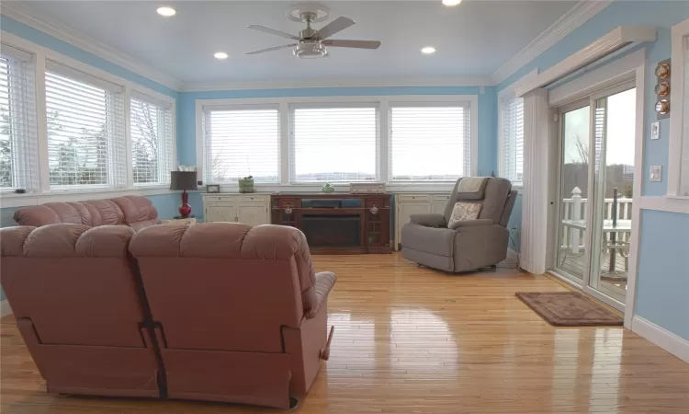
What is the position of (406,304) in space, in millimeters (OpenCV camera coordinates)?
(558, 872, 3742)

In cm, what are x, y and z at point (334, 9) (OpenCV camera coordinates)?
(-9, -174, 368)

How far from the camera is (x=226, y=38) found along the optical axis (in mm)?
4438

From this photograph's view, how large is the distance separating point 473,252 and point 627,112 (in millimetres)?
2064

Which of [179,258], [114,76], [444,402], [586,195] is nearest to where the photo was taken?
[179,258]

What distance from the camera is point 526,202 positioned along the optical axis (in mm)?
4887

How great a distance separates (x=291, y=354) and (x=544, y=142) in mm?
3915

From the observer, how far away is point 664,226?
276cm

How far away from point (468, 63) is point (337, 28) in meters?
2.97

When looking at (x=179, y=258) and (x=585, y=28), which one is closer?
(x=179, y=258)

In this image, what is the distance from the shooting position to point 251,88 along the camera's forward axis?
21.6 ft

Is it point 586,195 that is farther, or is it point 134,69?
point 134,69

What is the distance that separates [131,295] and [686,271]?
10.3 feet

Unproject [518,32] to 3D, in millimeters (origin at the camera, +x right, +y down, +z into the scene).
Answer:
(1820, -1820, 4348)

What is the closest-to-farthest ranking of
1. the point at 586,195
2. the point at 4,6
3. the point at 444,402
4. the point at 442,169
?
the point at 444,402, the point at 4,6, the point at 586,195, the point at 442,169

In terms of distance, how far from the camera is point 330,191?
6340 millimetres

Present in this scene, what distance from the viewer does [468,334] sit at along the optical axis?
3.02 m

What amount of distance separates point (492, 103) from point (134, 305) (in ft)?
19.4

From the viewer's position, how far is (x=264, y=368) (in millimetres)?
1971

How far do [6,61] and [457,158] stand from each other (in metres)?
5.61

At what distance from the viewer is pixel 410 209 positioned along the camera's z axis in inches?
247

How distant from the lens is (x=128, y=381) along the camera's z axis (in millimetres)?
2080

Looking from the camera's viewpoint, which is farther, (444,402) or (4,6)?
(4,6)
